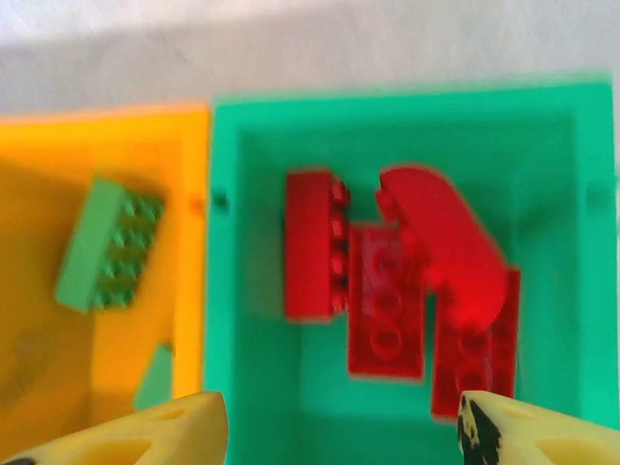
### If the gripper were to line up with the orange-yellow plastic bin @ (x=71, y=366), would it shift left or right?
Left

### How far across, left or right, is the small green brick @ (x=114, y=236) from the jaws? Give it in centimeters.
Left: 10.8 centimeters

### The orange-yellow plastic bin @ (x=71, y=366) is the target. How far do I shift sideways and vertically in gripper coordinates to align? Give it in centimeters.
Left: 14.0 centimeters, down: 7.6 centimeters

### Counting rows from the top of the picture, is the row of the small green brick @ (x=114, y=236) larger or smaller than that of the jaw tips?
Smaller

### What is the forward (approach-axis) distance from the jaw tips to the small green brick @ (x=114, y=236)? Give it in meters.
0.114 meters

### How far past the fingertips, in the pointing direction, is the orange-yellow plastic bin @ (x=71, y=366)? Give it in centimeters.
10.1 centimeters

